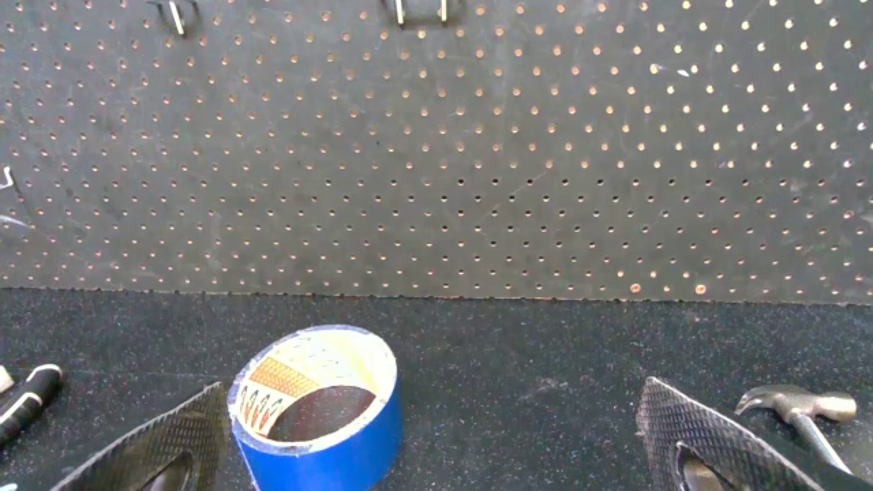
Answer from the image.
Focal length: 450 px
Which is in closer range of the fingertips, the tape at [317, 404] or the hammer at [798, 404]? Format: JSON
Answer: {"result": "tape"}
